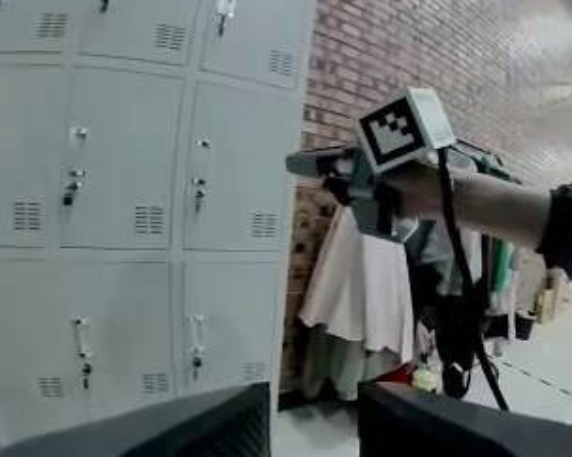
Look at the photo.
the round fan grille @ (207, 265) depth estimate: Round fan grille not found.
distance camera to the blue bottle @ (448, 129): No blue bottle visible.
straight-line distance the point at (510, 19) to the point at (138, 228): 310.7 centimeters.
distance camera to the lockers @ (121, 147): 61.1 centimeters.
